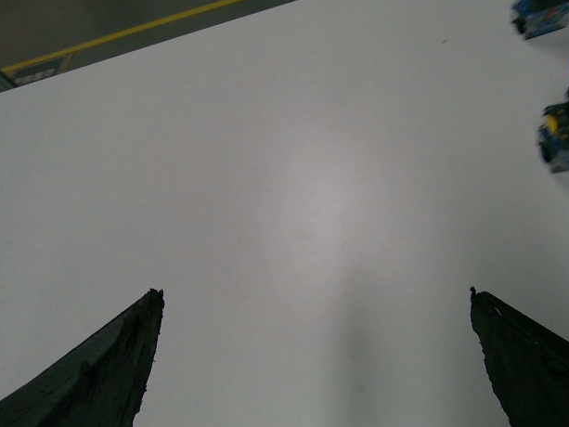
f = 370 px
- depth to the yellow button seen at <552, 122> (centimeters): 23
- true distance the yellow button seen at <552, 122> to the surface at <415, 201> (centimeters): 10
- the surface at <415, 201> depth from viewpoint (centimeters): 28
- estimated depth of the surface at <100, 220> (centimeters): 38
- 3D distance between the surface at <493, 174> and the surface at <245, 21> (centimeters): 36
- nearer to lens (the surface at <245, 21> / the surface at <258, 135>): surface at <258, 135>
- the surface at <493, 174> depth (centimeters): 27
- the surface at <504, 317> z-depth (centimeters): 9
